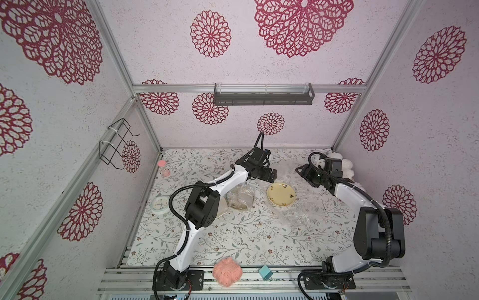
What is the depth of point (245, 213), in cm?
94.9
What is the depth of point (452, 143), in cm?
59.4
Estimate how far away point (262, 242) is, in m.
0.857
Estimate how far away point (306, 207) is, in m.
0.966
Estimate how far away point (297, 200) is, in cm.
99.2
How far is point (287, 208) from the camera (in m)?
0.964
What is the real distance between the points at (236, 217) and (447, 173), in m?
0.804
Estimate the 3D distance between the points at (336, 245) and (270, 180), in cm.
41.7
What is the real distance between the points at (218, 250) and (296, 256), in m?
0.345
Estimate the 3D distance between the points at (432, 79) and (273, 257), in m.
0.895
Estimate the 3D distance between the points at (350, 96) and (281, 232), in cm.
81.1
